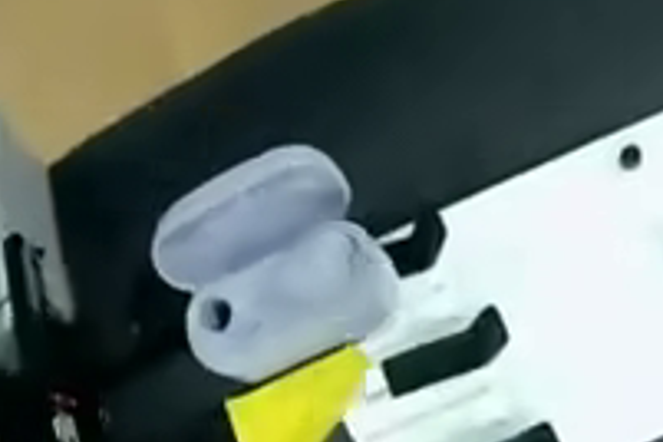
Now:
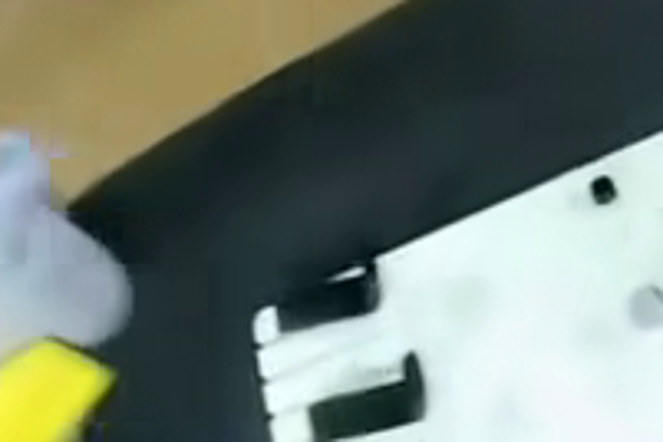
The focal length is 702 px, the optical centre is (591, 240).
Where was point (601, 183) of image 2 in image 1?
[630, 151]
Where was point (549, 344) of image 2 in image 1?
[598, 291]
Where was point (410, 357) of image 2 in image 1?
[487, 309]
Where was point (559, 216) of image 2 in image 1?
[595, 179]
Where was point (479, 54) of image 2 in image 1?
[496, 27]
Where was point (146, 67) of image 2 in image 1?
[38, 12]
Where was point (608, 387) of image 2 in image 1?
[652, 325]
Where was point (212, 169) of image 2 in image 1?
[222, 133]
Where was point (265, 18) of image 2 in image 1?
out of view
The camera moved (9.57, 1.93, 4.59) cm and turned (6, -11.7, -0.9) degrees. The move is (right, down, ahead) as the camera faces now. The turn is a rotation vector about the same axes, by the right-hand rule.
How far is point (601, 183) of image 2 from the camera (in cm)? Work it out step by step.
In image 1: (630, 151)
Lens distortion: small
With the camera's turn undone = (630, 151) rotated by (-6, 11.7, 0.9) degrees = (778, 225)
Shift in x = 778 - 601 = 177 px
Pixels from centre = 778 - 591 = 187 px
Depth = (focal length * move right - pixels from centre * move ahead) / shift = (702 * 9.57 - 187 * 4.59) / 177 = (6718.14 - 858.33) / 177 = 5859.81 / 177 = 33.1 cm
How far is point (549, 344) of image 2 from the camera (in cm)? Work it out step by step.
In image 1: (598, 291)
Lens distortion: small
With the camera's turn undone = (598, 291) rotated by (-6, 11.7, 0.9) degrees = (743, 369)
Shift in x = 743 - 549 = 194 px
Pixels from centre = 743 - 591 = 152 px
Depth = (focal length * move right - pixels from centre * move ahead) / shift = (702 * 9.57 - 152 * 4.59) / 194 = (6718.14 - 697.68) / 194 = 6020.46 / 194 = 31.0 cm
